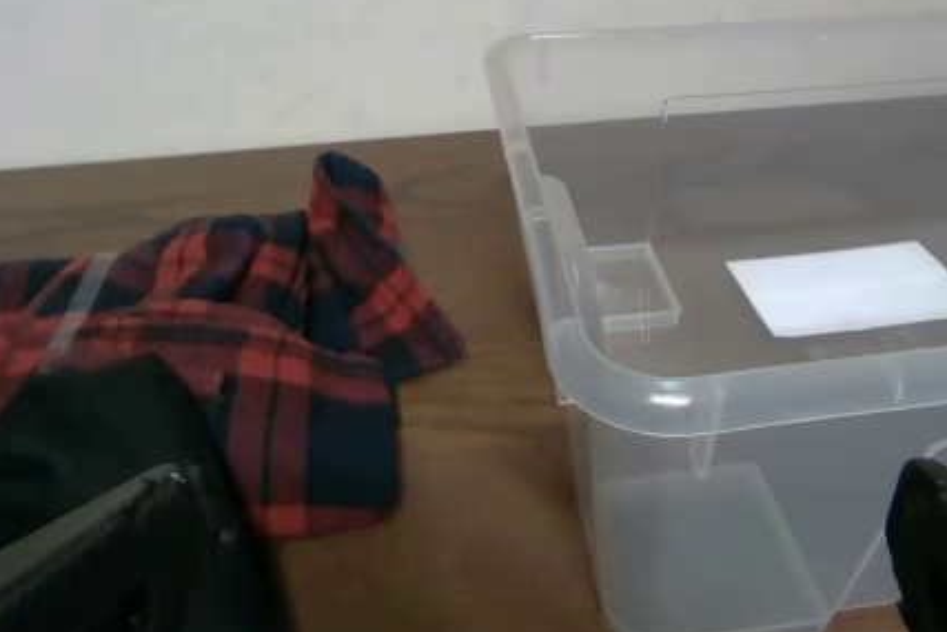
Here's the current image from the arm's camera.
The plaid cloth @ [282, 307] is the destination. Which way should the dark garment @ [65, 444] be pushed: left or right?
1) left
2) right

2)

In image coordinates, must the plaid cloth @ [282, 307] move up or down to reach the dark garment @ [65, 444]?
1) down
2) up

1)

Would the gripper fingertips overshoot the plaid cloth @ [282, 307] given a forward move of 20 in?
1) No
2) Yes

2)

